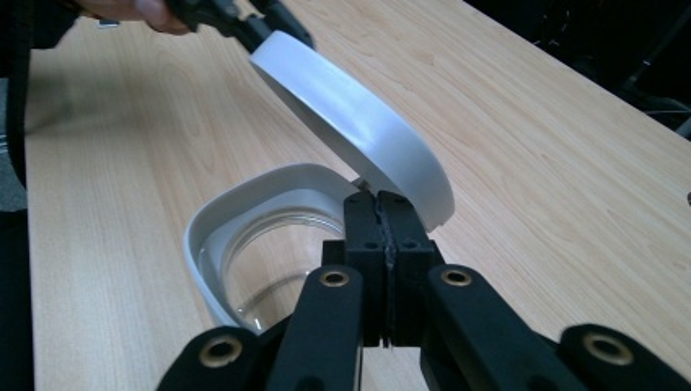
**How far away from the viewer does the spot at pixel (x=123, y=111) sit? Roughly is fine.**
Its depth is about 327 mm.

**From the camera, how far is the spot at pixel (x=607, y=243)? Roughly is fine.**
About 287 mm from the camera.

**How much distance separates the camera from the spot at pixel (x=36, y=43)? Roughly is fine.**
About 279 mm from the camera.

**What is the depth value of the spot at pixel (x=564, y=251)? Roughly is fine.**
It's 277 mm away.

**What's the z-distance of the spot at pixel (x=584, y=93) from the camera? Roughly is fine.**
The camera is 436 mm from the spot at pixel (x=584, y=93).

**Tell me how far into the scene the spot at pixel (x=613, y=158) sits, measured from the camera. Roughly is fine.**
About 359 mm from the camera.

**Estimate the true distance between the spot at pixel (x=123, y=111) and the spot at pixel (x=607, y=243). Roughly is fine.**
~438 mm

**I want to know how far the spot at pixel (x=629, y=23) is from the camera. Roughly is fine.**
1729 mm or so.

